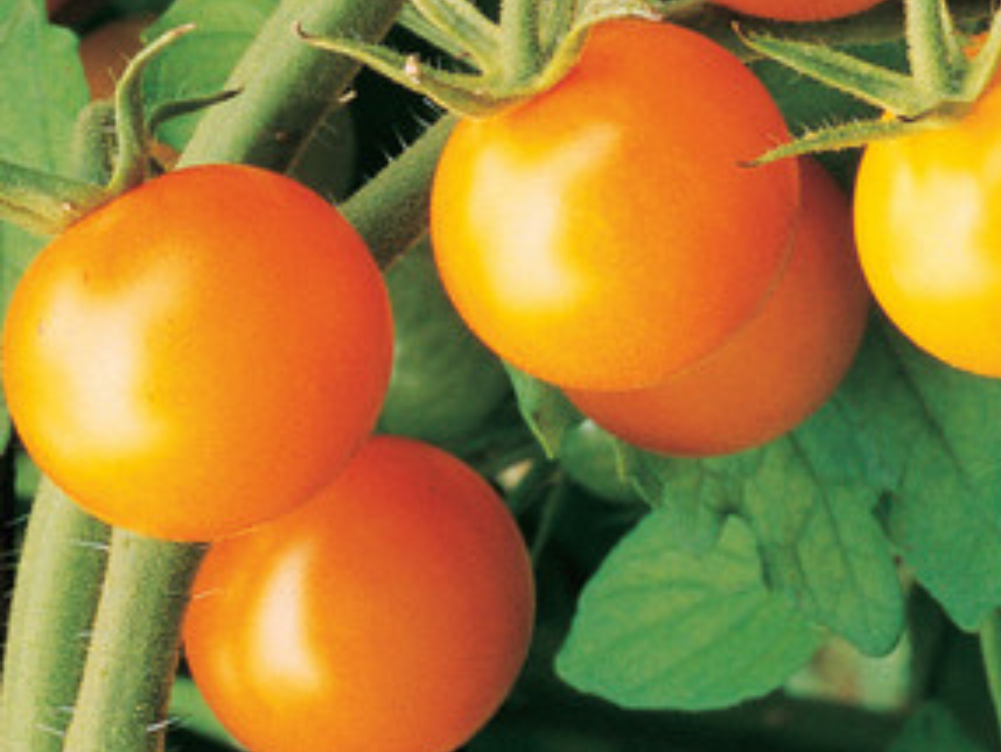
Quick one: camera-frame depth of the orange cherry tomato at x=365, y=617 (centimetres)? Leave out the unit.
28.8

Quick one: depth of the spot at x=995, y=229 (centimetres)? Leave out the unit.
25.0

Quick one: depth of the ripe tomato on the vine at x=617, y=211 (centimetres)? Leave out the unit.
25.4

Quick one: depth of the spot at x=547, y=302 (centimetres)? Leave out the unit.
25.6

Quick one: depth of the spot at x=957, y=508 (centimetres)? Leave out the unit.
30.6

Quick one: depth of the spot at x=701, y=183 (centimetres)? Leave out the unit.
25.7

